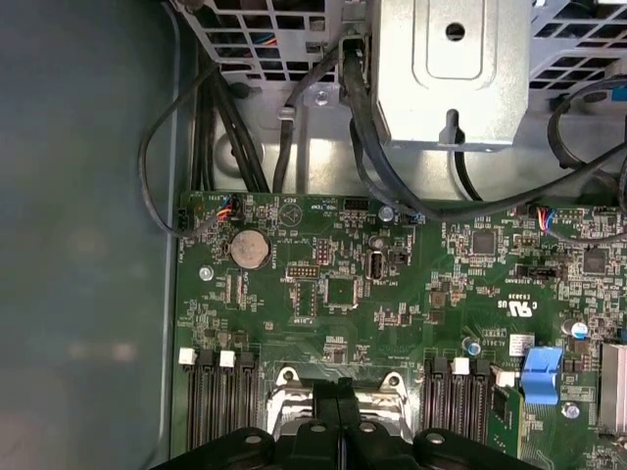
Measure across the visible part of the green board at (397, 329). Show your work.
Real size ≈ 22.5 cm
Edges: (177, 315), (602, 342)
Apparent size = √((602 - 177)² + (342 - 315)²) = 426 px
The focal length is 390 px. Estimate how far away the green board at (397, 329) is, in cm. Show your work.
Depth = focal length · real size / apparent size = 390 · 22.5 / 426 = 20.6 cm
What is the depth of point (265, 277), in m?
0.208
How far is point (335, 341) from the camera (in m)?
0.206
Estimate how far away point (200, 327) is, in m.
0.209
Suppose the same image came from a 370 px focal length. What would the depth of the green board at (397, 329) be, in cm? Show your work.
Depth = focal length · real size / apparent size = 370 · 22.5 / 426 = 19.5 cm
